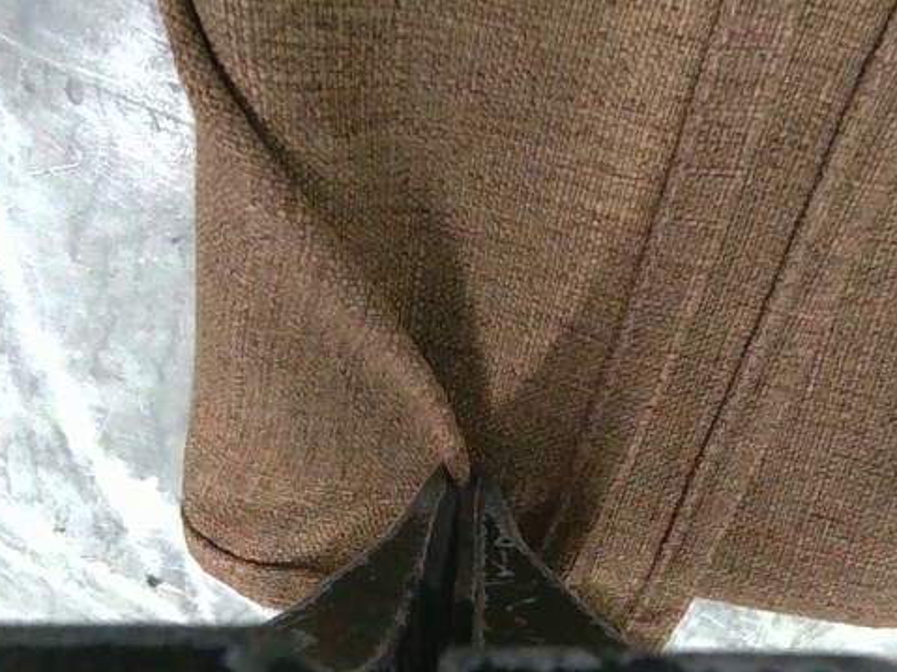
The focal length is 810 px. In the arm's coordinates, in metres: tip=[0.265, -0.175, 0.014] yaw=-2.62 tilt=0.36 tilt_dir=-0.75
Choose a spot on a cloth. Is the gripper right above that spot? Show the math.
Cloth: at (749, 236)
Where the gripper would land: (467, 479)
Offset right in the picture ≈ 0.043 m
Offset up in the picture ≈ 0.051 m
Picture right, in the arm's axes = (cos(yaw), sin(yaw)) = (cos(-2.62), sin(-2.62)) = (-0.867, -0.498)
Picture up, in the arm's axes = (-sin(yaw), cos(yaw)) = (0.498, -0.867)
Move = offset right × picture right + offset up × picture up = 0.043 × (-0.867, -0.498) + 0.051 × (0.498, -0.867) = (-0.012, -0.066) m
New position = tip + move = (0.265, -0.175) + (-0.012, -0.066) = (0.253, -0.241) m
Distance to move = √((-0.012)² + (-0.066)²) = 0.067 m
Lined up (within 0.02 m)? 0.067 ≥ 0.02, so no
